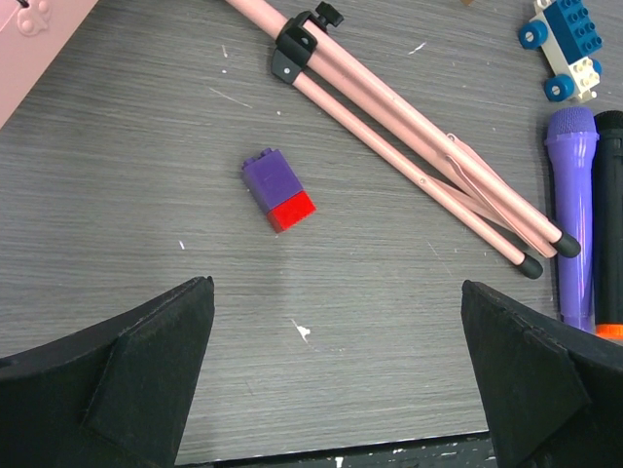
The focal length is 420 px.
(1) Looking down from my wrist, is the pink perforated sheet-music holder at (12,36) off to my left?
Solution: yes
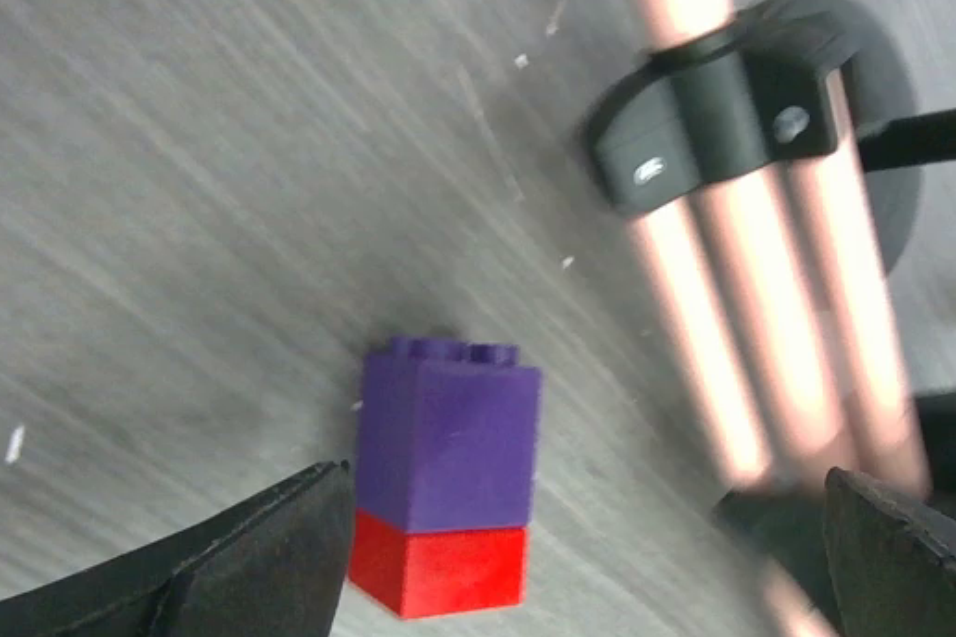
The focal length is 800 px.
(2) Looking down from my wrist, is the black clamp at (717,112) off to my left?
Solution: no
